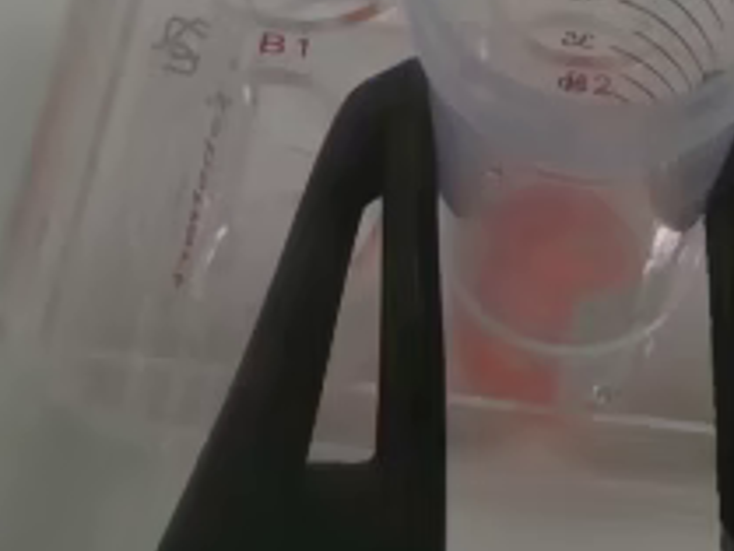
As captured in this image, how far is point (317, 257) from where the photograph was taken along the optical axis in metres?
0.102

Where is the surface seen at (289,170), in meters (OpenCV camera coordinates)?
(-0.013, -0.019, 0.206)

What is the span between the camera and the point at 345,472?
0.279ft

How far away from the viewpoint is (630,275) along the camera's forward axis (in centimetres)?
12.2

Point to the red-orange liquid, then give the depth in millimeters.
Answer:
(553, 271), 121 millimeters

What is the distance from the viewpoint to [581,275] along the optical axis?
0.121 meters

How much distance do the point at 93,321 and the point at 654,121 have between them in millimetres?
128

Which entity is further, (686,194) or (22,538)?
(22,538)

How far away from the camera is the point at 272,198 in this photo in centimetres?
20.4

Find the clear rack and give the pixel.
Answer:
[201,114]

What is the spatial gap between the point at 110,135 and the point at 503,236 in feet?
0.374

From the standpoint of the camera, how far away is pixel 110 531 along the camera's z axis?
0.189 meters

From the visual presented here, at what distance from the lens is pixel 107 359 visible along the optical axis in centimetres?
19.8

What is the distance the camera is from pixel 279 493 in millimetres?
84

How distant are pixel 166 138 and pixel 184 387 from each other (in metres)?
0.047

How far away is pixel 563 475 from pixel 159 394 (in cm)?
6.8

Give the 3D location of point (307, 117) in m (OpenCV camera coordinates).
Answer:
(-0.010, -0.029, 0.208)
